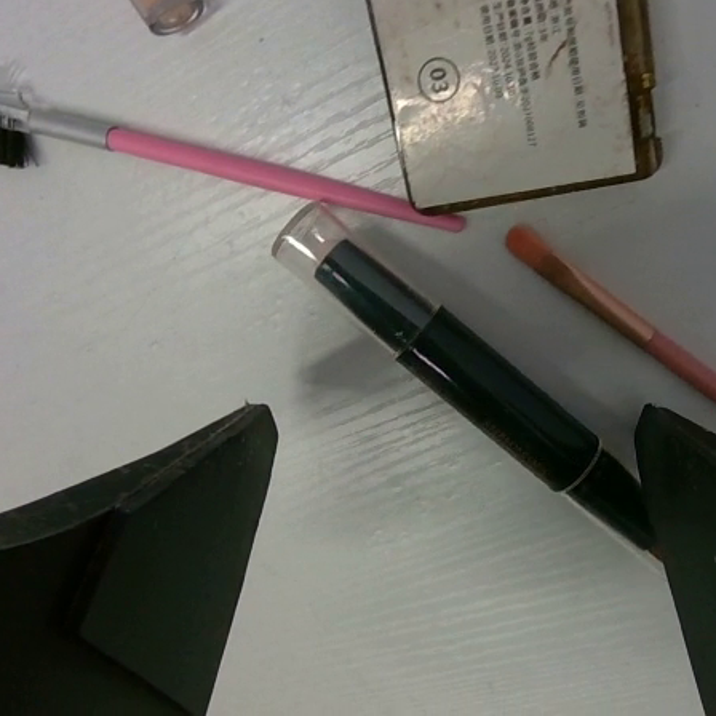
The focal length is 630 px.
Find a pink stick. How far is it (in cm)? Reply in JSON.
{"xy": [235, 168], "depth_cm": 14.3}
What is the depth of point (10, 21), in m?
0.143
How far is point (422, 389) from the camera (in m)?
0.156
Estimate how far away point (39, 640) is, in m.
0.066
